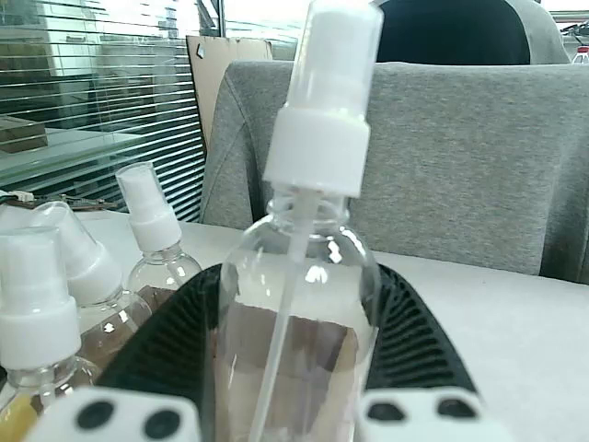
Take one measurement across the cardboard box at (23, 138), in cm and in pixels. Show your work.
Actual size ~ 6.1 cm
Opposite edges: (23, 120), (23, 150)
Size in pixels = 150 - 120 = 30 px
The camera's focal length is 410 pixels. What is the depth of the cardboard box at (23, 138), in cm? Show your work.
Depth = focal length * actual size / size in pixels = 410 * 6.1 / 30 = 83.4 cm
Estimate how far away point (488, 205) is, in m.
0.364
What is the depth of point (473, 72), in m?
0.334
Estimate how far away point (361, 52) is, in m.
0.096
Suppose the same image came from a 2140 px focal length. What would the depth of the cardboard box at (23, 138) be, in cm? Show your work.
Depth = focal length * actual size / size in pixels = 2140 * 6.1 / 30 = 435.1 cm
